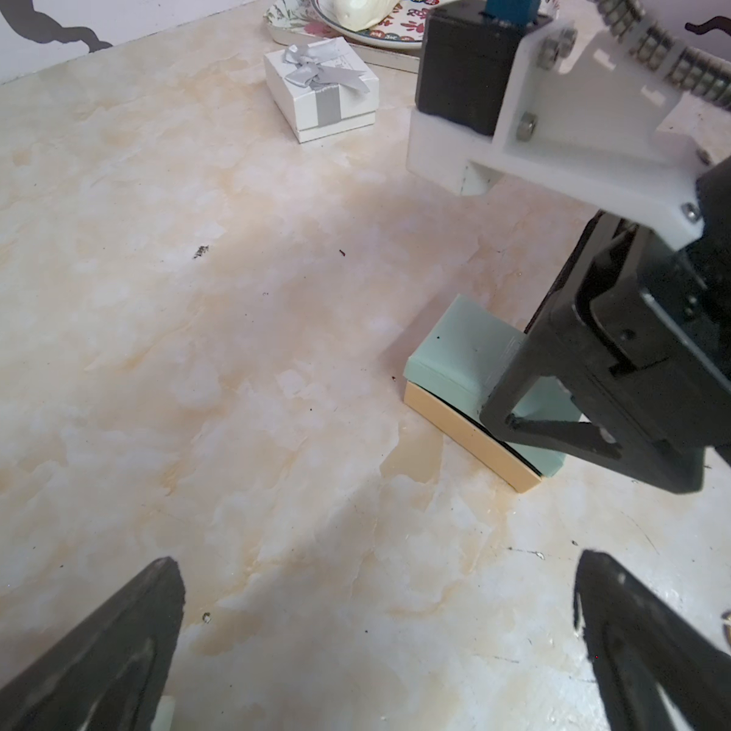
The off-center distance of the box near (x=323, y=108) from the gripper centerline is 4.2cm left.
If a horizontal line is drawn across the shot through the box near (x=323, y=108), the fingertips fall below it.
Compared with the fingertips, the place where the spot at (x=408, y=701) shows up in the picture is lower.
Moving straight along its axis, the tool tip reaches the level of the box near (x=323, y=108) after 31.8cm.
